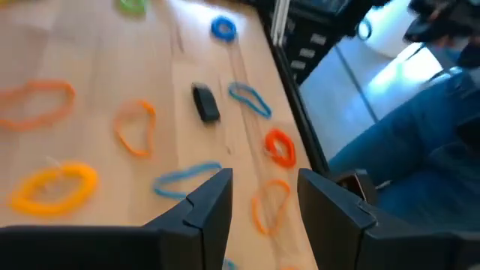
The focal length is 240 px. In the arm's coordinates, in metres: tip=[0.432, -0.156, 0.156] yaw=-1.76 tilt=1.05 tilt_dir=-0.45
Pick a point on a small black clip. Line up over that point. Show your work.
Small black clip: at (205, 103)
Going straight down, the gripper lands at: (186, 251)
Offset right in the image ≈ -0.003 m
Offset up in the image ≈ 0.171 m
Image right, in the arm's axes = (cos(yaw), sin(yaw)) = (cos(-1.76), sin(-1.76)) = (-0.188, -0.982)
Image up, in the arm's axes = (-sin(yaw), cos(yaw)) = (0.982, -0.188)
Move = offset right · image right + offset up · image up = -0.003 · (-0.188, -0.982) + 0.171 · (0.982, -0.188) = (0.168, -0.029) m
Target = tip + move = (0.432, -0.156) + (0.168, -0.029) = (0.600, -0.185) m
Length of the move = √(0.168² + (-0.029)²) = 0.170 m
Lined up to begin with (within 0.02 m)? 0.170 ≥ 0.02, so no
